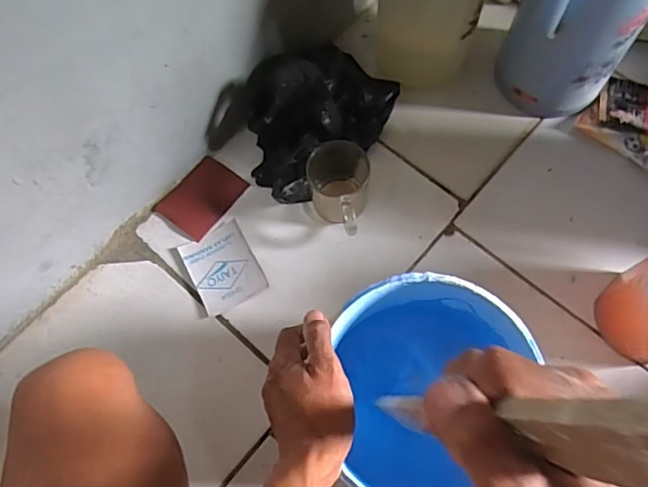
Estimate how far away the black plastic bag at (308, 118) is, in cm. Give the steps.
Edge pixels: (309, 47), (309, 201)
Real span ≈ 18.4 cm
Span in the image = 201 - 47 = 154 px
Focal length ≈ 510 px
Distance = focal length × real span / span in the image = 510 × 18.4 / 154 = 60.9 cm
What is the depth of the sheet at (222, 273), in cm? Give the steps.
Edge pixels: (205, 236), (241, 303)
Real span ≈ 9.1 cm
Span in the image = √((241 - 205)² + (303 - 236)²) = 76 px
Distance = focal length × real span / span in the image = 510 × 9.1 / 76 = 61.1 cm
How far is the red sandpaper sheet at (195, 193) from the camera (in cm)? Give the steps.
Edge pixels: (228, 168), (174, 226)
Real span ≈ 10.0 cm
Span in the image = √((228 - 174)² + (226 - 168)²) = 79 px
Distance = focal length × real span / span in the image = 510 × 10.0 / 79 = 64.6 cm
